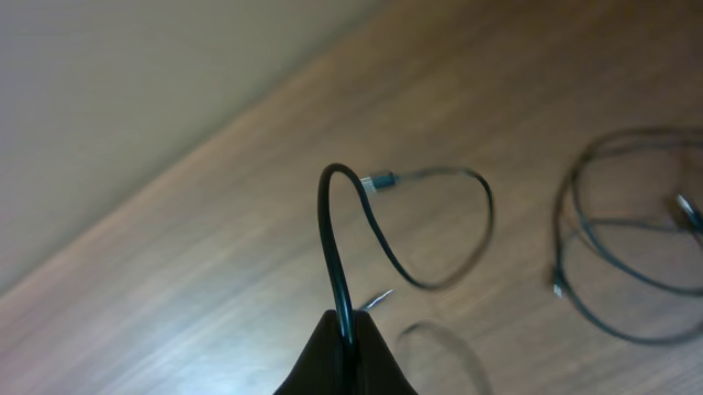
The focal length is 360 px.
am i right that the point at column 154, row 247 is further from camera than the point at column 261, row 307
a: No b: Yes
-> b: Yes
Not the pixel distance, the real one: how far is the point at column 524, row 119 from the point at column 408, row 53?
a: 16.9 cm b: 10.6 cm
-> a: 16.9 cm
Estimate how far the point at column 492, row 346 lies from the point at column 449, row 17 in the physical scene.
a: 11.5 cm b: 39.4 cm c: 21.3 cm d: 6.2 cm
-> b: 39.4 cm
